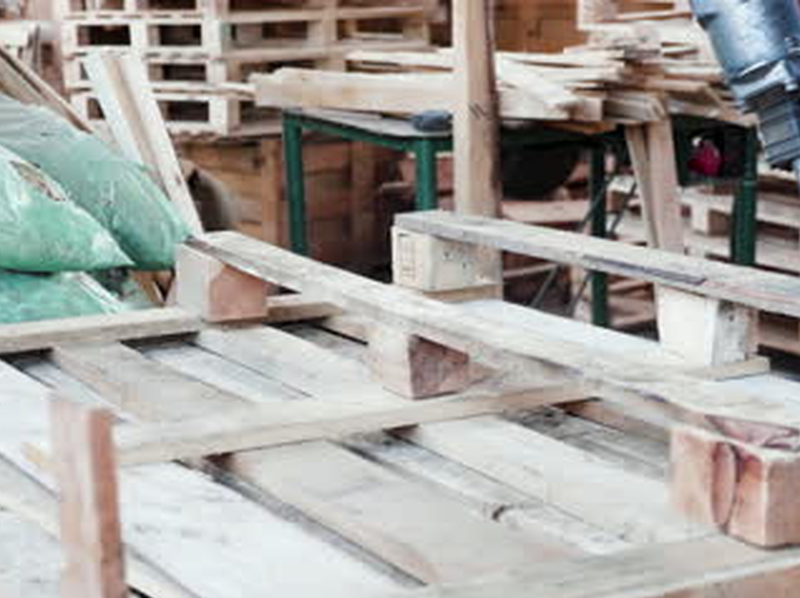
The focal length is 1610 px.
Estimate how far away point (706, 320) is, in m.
2.68
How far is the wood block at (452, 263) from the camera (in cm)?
321.6
